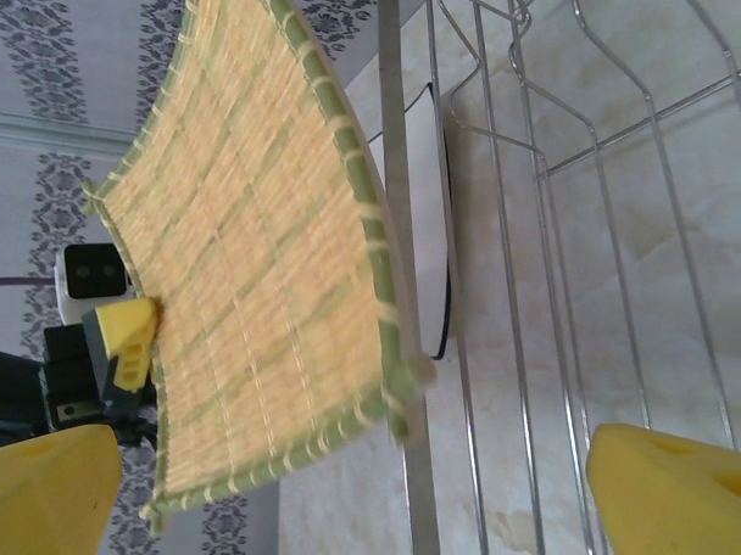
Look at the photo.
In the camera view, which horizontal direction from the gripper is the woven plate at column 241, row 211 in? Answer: left
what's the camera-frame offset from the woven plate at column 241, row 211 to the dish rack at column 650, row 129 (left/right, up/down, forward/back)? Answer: right by 199 millimeters, up by 43 millimeters and forward by 19 millimeters
